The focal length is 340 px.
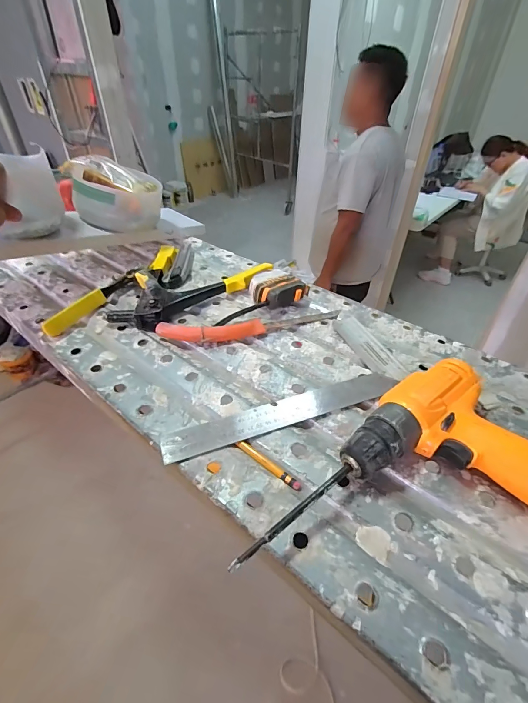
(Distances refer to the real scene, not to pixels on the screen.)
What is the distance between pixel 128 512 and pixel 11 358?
1337 millimetres

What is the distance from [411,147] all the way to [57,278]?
6.855 ft

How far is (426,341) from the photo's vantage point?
0.474 meters

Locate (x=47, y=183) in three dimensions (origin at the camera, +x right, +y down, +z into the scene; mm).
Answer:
(-306, -238, 478)

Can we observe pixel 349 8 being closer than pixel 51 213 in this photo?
No

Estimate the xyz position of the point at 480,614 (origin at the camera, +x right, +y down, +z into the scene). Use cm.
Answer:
(15.5, 18.8, 24.2)

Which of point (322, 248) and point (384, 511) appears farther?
point (322, 248)

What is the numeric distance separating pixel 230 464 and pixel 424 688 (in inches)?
7.94

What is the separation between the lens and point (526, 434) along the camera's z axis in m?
0.360

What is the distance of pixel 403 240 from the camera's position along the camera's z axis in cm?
225.7

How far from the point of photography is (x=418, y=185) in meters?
2.030

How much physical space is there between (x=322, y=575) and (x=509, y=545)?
0.158 metres

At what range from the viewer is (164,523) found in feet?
4.504

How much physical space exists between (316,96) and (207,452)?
2.551 meters

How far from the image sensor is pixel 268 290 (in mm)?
506

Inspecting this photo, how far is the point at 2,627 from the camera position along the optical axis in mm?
1076

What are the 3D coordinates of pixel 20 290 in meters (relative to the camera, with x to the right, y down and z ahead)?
(-0.402, -0.100, 0.558)

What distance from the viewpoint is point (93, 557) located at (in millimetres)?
1252

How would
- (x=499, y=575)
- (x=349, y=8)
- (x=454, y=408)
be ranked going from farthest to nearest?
(x=349, y=8) > (x=454, y=408) > (x=499, y=575)

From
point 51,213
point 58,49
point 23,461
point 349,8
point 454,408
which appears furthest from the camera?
point 349,8

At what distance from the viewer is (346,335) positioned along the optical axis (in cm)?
47.4

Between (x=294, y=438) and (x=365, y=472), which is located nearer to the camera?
(x=365, y=472)

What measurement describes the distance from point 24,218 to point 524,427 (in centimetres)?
66.5
